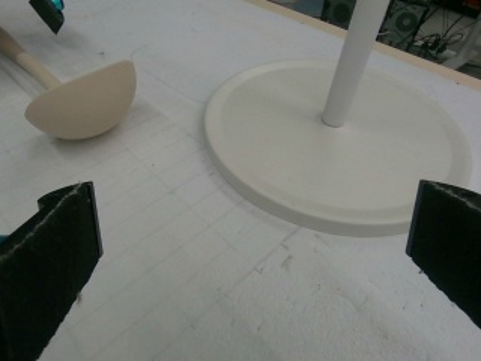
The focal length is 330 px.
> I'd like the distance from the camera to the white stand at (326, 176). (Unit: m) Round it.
0.22 m.
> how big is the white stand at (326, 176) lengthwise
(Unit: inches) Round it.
8 in.
